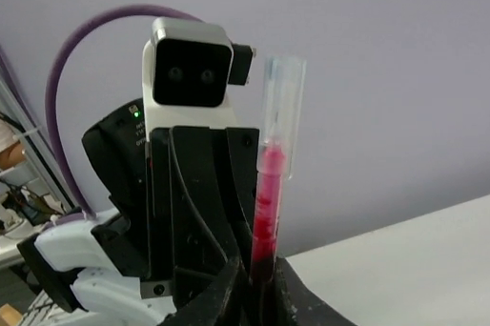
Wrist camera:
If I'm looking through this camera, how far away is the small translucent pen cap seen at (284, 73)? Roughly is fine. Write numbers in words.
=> five inches
